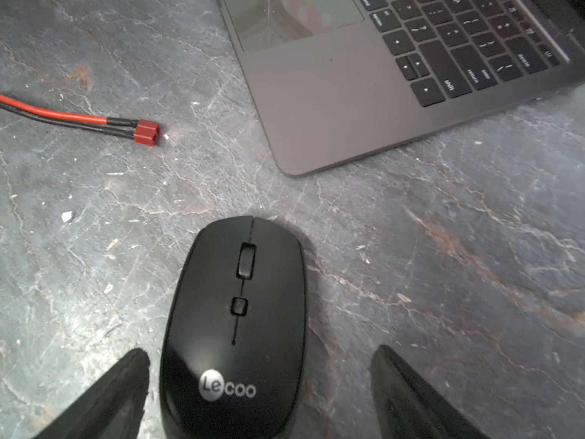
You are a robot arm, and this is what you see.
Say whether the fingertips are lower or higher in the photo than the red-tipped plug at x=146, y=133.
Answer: lower
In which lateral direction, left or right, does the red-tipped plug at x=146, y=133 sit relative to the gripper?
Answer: left
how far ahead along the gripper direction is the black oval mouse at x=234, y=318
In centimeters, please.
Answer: 1.5 cm
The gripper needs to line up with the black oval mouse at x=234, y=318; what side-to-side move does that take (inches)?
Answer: 0.4 in left
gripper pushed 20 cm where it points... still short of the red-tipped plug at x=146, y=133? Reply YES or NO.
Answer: NO
